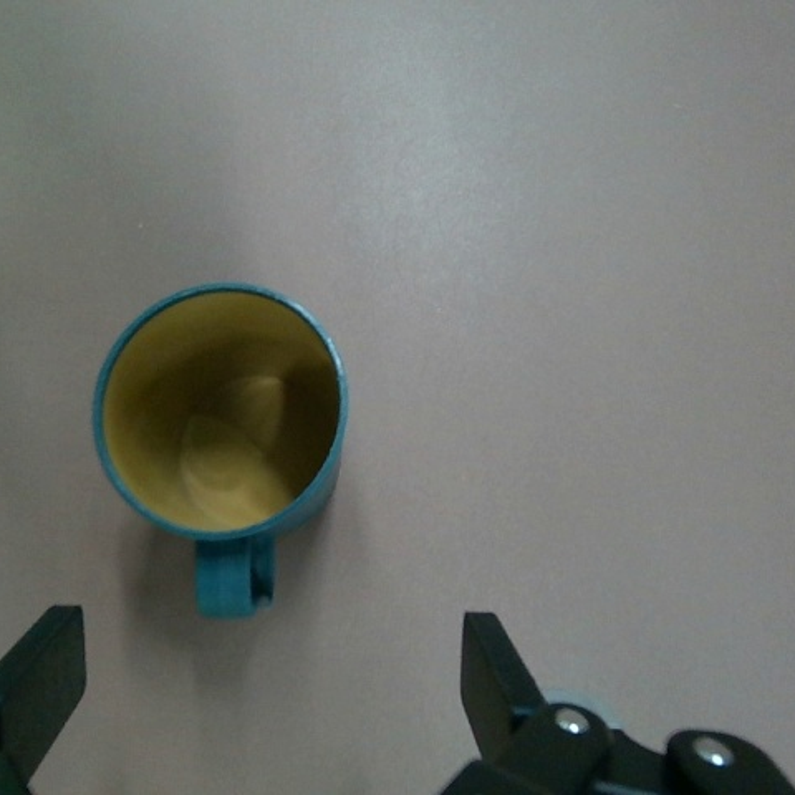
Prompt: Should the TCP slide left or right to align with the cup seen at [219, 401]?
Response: That's left.

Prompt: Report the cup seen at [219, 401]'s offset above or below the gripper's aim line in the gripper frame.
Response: The gripper should go 0.051 m up.

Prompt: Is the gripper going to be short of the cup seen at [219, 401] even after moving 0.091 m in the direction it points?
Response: yes

